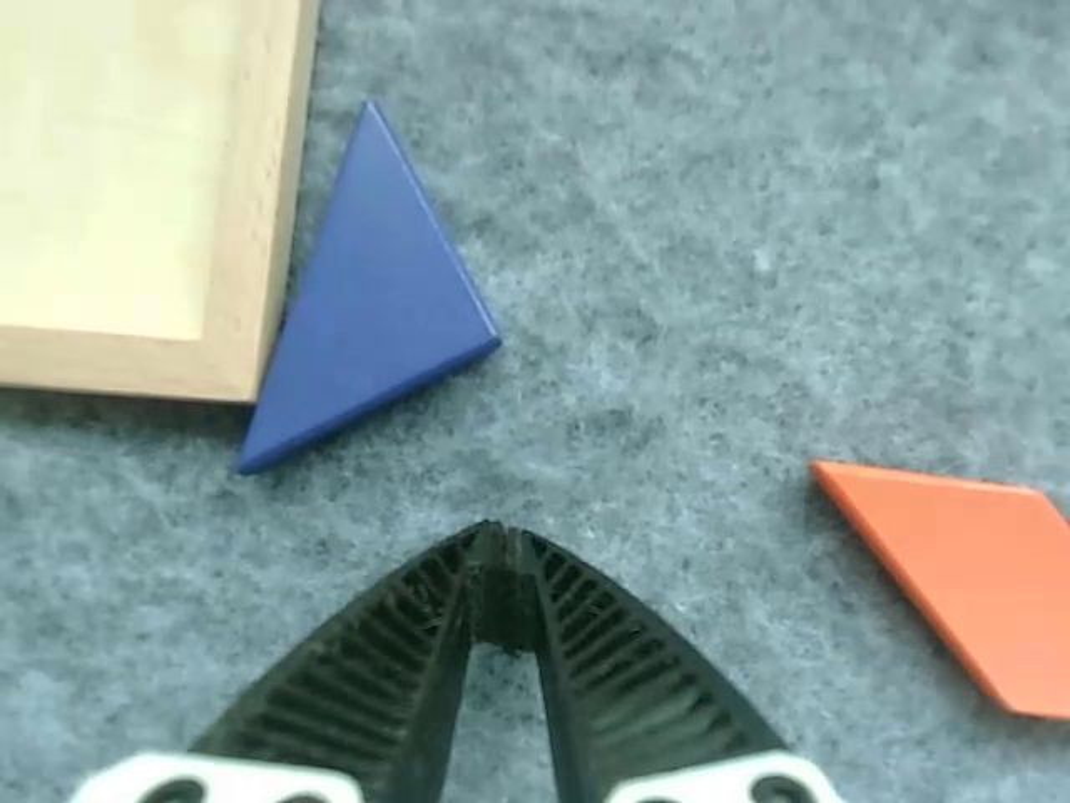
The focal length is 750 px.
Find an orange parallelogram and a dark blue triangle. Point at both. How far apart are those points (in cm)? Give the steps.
Orange parallelogram: at (970, 571), depth ≈ 12.1 cm
Dark blue triangle: at (371, 301), depth ≈ 12.3 cm
Difference in the image plane ≈ 10.6 cm
Depth difference = 12.3 - 12.1 = 0.2 cm
Distance = √(difference in the image plane² + depth difference²) = √(10.6² + 0.2²) = 10.6 cm
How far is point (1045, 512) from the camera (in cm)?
12.1
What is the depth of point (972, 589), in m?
0.12
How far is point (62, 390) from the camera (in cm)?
13.0
